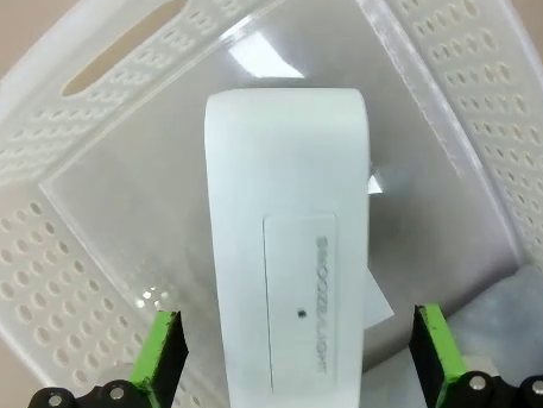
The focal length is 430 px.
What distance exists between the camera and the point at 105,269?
8.36 inches

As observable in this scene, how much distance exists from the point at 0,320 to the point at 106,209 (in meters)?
0.080

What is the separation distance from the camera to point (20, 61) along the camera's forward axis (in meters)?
0.191

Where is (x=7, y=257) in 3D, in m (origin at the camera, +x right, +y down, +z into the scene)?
(-0.112, 0.024, 0.159)

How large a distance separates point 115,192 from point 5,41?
4.15 inches

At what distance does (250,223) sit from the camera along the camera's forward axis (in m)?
0.132

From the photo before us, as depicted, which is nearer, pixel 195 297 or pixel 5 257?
pixel 5 257

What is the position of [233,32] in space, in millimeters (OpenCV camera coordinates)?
(-17, -76, 181)

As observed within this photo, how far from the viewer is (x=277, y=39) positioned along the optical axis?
0.181m

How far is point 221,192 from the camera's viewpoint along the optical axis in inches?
5.11

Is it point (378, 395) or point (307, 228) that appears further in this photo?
point (378, 395)

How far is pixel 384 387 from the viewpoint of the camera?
7.57 inches

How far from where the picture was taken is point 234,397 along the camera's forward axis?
15.1 cm

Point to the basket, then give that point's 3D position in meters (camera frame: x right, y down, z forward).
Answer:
(466, 73), at (0.074, -0.049, 0.146)

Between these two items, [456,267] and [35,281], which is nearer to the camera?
[35,281]

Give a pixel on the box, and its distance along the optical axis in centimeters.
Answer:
(295, 249), 13.4 centimeters

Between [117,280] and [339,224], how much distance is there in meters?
0.135

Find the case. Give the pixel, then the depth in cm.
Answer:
[532, 340], 15.9 cm

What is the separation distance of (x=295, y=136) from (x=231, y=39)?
0.267 feet

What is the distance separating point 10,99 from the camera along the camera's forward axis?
0.390 ft
